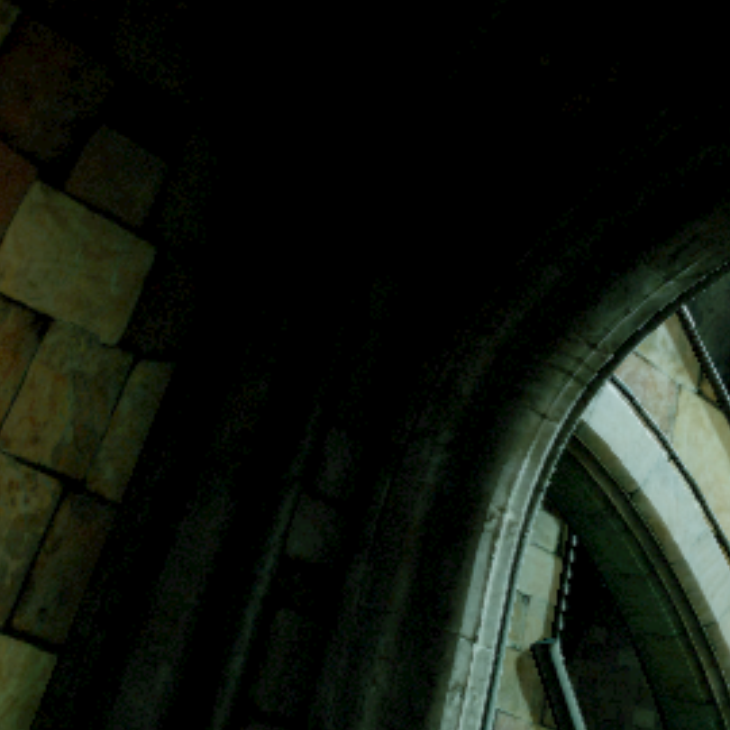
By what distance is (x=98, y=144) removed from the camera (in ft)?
15.2

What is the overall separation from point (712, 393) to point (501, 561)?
9.62ft

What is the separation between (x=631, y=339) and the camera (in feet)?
15.0

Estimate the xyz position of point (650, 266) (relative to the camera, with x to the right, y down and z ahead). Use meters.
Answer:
(1.30, -0.48, 4.09)

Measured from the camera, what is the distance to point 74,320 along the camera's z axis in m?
4.43

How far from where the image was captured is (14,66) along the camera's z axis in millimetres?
4423

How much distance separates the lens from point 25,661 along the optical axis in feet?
13.3

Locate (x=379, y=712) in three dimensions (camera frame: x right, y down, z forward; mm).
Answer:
(47, 1490, 3940)

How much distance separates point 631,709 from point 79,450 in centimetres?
1936

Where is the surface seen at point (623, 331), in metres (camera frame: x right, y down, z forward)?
(1.24, -0.19, 4.33)

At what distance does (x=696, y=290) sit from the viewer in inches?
173

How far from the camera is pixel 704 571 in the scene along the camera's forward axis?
598 cm

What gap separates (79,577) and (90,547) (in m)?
0.15

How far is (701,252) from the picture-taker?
403 cm

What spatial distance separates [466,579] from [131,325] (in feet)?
7.07

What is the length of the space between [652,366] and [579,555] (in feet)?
58.7

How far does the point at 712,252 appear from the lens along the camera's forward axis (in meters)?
4.03
